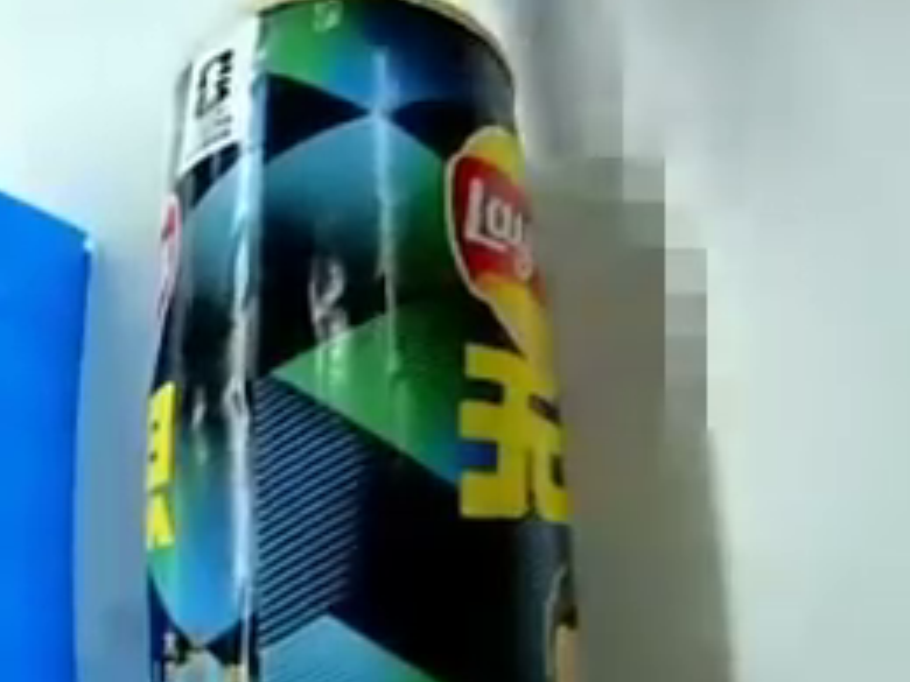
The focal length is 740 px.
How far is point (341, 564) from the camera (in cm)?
8.5
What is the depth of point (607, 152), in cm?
14.1
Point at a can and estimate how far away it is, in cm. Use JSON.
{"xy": [362, 585], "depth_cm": 8.5}
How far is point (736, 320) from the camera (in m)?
0.122
